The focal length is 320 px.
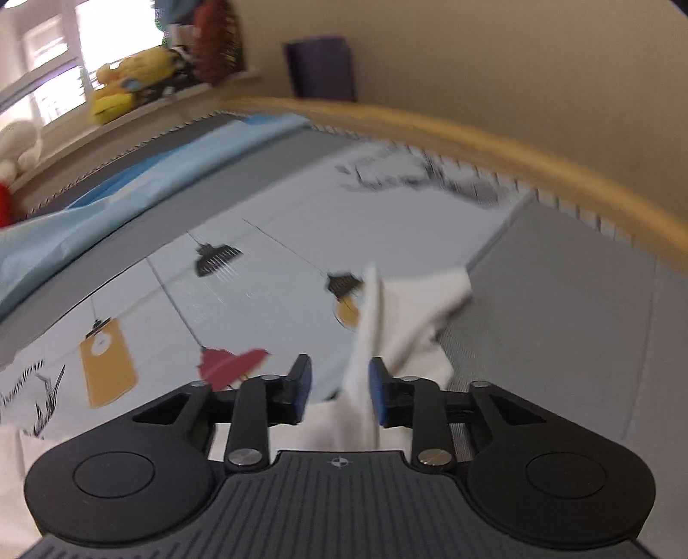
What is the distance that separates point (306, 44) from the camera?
0.832m

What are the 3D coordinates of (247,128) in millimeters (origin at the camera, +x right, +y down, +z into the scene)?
(-235, -396, 706)

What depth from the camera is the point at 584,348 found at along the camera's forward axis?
0.209 meters

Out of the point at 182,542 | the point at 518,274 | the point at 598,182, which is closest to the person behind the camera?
the point at 182,542

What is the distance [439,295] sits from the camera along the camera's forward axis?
0.268 meters

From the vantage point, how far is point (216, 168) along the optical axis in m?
0.572

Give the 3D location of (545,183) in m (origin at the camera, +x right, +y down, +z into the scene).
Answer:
(0.279, -0.142, 0.357)

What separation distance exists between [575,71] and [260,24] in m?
1.053

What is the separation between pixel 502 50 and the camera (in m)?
0.567

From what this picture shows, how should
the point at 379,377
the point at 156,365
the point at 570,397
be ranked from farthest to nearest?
the point at 156,365 → the point at 570,397 → the point at 379,377

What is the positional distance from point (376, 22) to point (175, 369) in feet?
3.548

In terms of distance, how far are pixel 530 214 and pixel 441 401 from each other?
1.189 ft

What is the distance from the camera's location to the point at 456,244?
1.054 ft

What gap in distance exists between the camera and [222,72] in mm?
937

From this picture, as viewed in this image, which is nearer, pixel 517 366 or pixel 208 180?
pixel 517 366

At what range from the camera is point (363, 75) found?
3.090 ft

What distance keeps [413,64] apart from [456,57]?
152mm

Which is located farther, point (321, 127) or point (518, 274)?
point (321, 127)

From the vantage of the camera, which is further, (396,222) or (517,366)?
(396,222)

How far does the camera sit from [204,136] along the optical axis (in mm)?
726

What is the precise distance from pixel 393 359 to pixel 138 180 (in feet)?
2.185

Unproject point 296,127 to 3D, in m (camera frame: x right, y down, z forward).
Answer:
(-0.105, -0.371, 0.673)

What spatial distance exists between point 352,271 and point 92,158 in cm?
108.3
